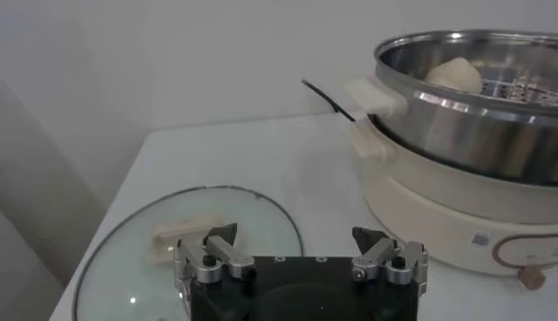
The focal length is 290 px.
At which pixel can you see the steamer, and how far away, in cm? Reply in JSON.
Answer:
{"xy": [471, 113], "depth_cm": 26.3}

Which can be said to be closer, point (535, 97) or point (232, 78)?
point (535, 97)

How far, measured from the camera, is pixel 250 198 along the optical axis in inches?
18.77

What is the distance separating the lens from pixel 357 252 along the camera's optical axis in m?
0.389

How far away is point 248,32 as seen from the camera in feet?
1.959

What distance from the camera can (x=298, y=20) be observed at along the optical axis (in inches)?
23.46

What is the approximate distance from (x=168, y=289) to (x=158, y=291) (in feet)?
0.040

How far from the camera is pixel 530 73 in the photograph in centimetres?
41.2

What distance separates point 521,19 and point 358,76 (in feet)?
1.254

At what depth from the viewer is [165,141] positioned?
25.28 inches

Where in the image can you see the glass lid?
(131,269)

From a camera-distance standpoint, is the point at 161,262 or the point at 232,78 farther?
the point at 232,78

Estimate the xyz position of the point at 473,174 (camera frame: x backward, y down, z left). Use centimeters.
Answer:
(-28.1, 1.2, -19.1)

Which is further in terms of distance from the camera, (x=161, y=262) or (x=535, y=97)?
(x=535, y=97)

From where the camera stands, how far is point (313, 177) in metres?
0.526

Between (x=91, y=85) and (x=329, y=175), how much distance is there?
53.3 cm

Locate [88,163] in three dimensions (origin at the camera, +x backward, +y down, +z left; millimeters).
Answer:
(-699, 5, 472)

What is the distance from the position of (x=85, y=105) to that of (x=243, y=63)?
1.188ft

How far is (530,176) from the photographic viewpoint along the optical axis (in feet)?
0.862
